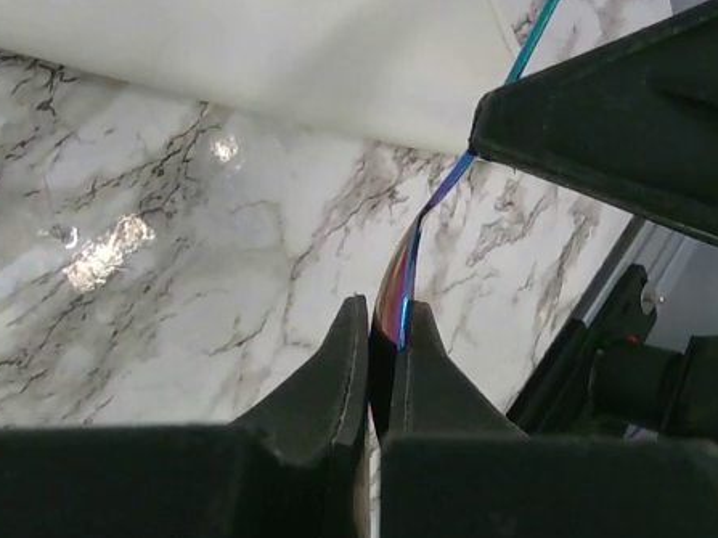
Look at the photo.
- depth of the spot at pixel (7,185): 8.4 inches
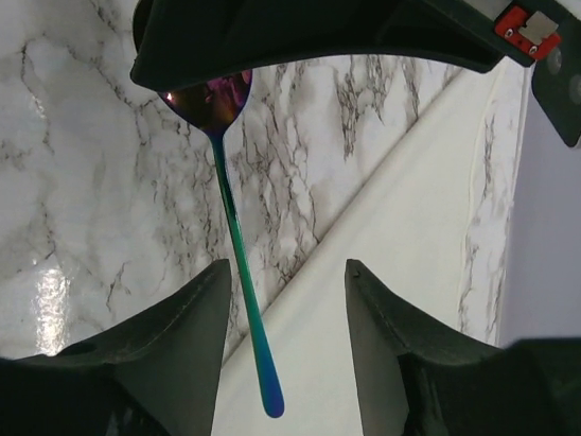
- depth of the spot at pixel (339,372): 14.8 inches
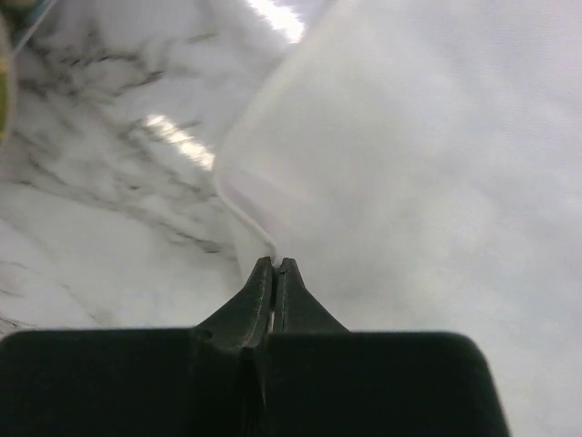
- depth of the spot at pixel (142,354): 1.3 inches
